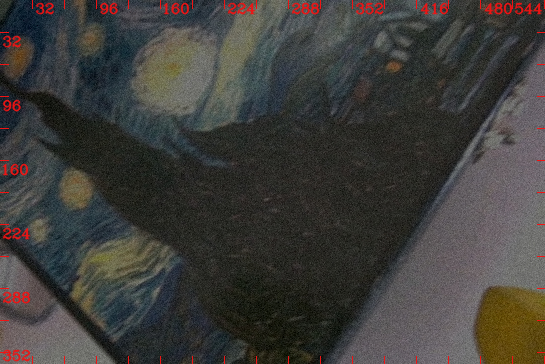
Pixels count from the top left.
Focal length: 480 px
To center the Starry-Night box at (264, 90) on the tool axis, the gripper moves 0.3 inches right and 0.8 inches up.
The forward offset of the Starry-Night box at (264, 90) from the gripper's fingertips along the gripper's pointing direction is 2.6 inches.
